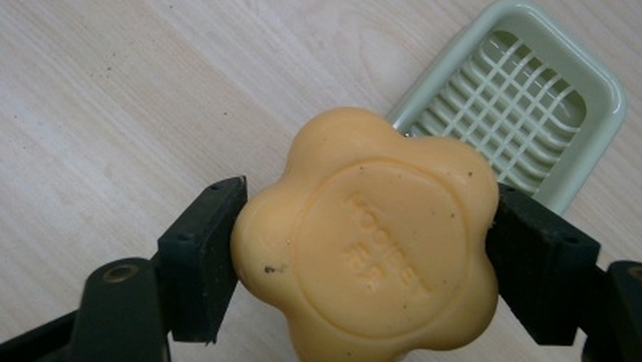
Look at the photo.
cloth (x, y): No cloth visible
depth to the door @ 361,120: No door in view
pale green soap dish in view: Yes
